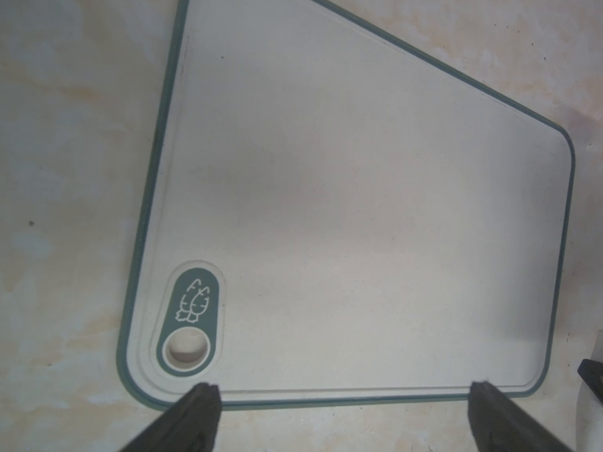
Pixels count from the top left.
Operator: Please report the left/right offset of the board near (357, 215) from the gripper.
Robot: Right: 2.2cm
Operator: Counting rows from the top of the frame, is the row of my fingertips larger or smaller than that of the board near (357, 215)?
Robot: Larger
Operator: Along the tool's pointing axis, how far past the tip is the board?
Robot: 13.5cm
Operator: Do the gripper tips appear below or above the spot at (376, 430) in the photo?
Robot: Above
